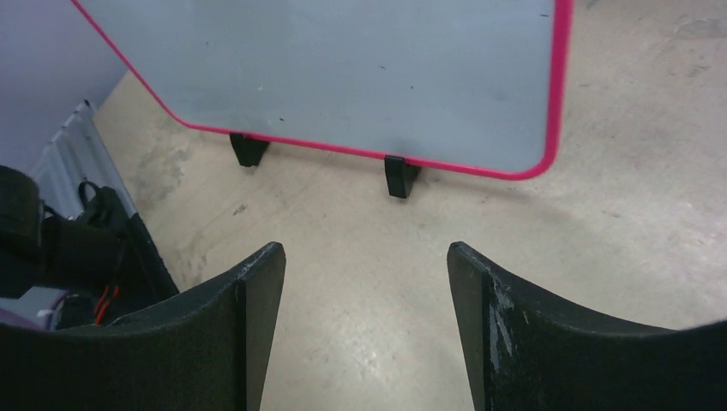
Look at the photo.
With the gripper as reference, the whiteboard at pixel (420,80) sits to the right.
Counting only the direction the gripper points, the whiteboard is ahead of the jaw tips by 9.6 centimeters.
